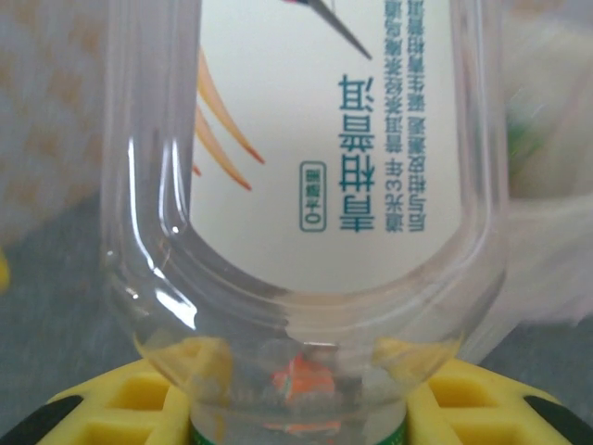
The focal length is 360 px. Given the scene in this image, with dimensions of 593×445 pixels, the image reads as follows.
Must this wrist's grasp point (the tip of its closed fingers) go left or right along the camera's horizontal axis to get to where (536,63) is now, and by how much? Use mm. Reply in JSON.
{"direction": "right", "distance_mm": 189}

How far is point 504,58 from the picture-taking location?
30.0cm

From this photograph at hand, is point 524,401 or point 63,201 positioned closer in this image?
point 524,401

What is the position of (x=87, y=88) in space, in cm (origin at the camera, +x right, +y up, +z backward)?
(-36.8, 22.6, -62.0)

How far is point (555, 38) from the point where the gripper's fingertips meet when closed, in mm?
316

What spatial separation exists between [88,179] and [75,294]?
28.2cm

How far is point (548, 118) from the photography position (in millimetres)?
296

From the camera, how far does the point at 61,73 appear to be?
580 millimetres

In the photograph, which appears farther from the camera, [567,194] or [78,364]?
[78,364]

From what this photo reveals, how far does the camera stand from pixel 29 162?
0.594m

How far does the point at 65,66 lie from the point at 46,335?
41.8 cm

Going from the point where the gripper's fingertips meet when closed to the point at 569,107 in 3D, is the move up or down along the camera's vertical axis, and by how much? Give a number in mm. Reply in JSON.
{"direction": "up", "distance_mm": 123}

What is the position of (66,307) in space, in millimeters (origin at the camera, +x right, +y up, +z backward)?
(-312, -117, -478)

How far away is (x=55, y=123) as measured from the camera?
60.2cm

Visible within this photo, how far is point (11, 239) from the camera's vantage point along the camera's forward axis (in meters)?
0.573

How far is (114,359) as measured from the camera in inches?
16.70

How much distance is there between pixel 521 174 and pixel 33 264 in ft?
2.097

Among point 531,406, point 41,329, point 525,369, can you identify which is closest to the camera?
point 531,406

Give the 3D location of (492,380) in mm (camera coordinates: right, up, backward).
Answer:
(37, -31, -69)

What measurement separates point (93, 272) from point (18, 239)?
6.57 inches

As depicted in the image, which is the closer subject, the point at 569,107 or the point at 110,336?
the point at 569,107

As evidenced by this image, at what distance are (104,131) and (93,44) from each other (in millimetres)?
149

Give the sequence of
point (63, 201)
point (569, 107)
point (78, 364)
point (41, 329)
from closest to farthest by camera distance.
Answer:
point (569, 107) → point (78, 364) → point (41, 329) → point (63, 201)

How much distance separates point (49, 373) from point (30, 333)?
7.1cm

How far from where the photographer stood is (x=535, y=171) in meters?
0.317

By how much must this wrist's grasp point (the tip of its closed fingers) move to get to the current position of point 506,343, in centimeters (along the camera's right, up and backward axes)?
(23.6, -10.7, -31.9)

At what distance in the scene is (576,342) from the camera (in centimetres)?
40.9
